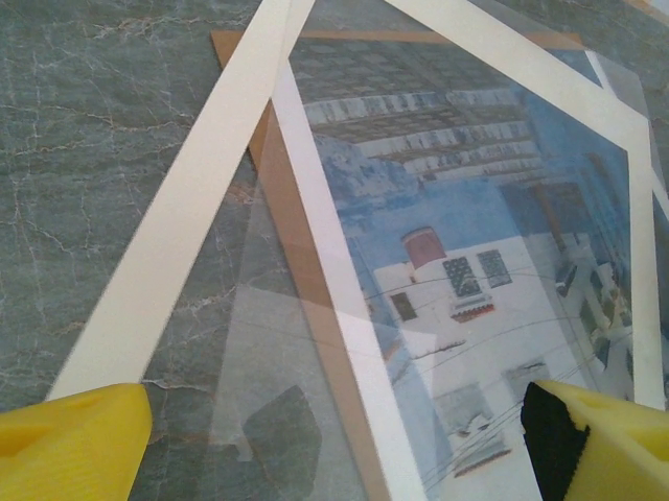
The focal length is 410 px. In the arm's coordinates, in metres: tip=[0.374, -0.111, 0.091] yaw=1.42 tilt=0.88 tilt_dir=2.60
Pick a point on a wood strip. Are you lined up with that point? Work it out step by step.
Wood strip: pixel (268, 146)
Going straight down, the gripper lands at: (254, 402)
Offset right in the image ~ 0.000 m
Offset up in the image ~ 0.116 m
Image right, in the arm's axes = (cos(yaw), sin(yaw)) = (cos(1.42), sin(1.42)) = (0.150, 0.989)
Image up, in the arm's axes = (-sin(yaw), cos(yaw)) = (-0.989, 0.150)
Move = offset right * image right + offset up * image up = 0.000 * (0.150, 0.989) + 0.116 * (-0.989, 0.150) = (-0.115, 0.017) m
Goal = tip + move = (0.374, -0.111) + (-0.115, 0.017) = (0.259, -0.094) m
Length of the move = sqrt((-0.115)**2 + 0.017**2) = 0.116 m
Lined up (within 0.02 m)? 0.116 >= 0.02, so no
